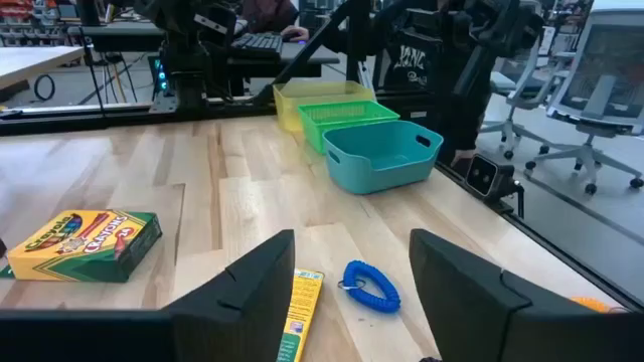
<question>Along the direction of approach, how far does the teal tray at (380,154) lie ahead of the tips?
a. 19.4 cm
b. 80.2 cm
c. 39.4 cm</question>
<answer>c</answer>
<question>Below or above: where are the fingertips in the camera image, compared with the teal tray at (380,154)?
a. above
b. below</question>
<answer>b</answer>
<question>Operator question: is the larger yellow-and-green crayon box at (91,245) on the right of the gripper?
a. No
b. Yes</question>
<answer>a</answer>
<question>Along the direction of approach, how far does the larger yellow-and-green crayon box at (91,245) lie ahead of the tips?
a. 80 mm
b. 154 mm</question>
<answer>b</answer>
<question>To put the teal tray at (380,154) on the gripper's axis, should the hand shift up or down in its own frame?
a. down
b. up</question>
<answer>a</answer>
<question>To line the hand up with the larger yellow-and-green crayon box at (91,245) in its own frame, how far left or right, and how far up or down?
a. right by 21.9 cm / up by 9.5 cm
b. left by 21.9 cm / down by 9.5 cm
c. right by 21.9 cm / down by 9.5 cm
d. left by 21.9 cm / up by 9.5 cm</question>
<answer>b</answer>
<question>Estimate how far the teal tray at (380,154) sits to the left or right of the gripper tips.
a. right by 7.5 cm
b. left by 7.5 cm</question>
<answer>a</answer>
